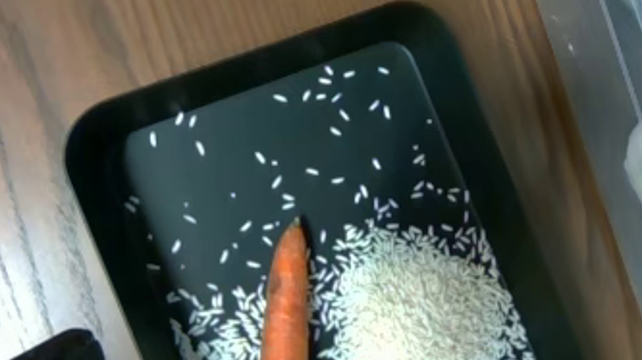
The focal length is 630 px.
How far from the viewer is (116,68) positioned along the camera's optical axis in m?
0.32

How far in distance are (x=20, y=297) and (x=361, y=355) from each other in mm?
165

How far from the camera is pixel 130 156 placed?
32.1 centimetres

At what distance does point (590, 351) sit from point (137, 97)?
28.1cm

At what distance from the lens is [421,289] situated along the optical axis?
0.33 m

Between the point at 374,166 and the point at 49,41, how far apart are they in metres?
0.17

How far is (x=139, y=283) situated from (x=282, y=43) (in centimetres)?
13.6

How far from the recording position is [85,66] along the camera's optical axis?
31.9 cm

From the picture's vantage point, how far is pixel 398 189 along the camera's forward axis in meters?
0.34

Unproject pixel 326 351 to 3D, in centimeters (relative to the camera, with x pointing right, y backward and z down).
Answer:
(0.4, -32.7, 8.7)

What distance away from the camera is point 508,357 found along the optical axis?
339 millimetres

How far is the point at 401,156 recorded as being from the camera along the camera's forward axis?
1.105ft

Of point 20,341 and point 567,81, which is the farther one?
point 567,81

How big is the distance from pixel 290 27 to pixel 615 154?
0.19 m

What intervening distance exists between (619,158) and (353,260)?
15.3cm

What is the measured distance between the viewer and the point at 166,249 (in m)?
0.32

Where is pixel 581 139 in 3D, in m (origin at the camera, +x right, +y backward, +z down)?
(0.153, -0.352, -0.024)

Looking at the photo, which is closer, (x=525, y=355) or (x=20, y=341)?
(x=20, y=341)

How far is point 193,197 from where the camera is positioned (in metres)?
0.32

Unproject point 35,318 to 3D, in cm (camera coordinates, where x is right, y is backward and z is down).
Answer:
(-13.1, -31.2, 6.4)

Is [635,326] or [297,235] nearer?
[297,235]
